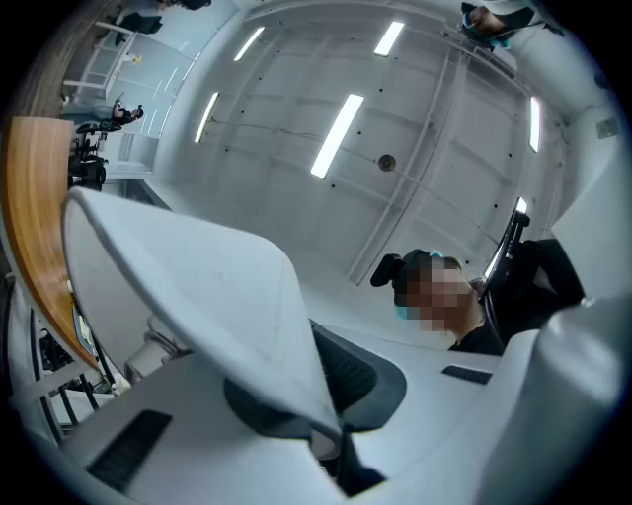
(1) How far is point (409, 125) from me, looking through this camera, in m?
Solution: Roughly 1.69 metres from the viewpoint.
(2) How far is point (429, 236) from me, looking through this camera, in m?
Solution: Roughly 1.92 metres from the viewpoint.
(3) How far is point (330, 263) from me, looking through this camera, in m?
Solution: Roughly 2.69 metres from the viewpoint.
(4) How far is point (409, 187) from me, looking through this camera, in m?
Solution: Roughly 1.82 metres from the viewpoint.
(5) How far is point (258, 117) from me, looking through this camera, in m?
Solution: Roughly 2.55 metres from the viewpoint.
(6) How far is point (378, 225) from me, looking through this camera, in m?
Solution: Roughly 2.04 metres from the viewpoint.
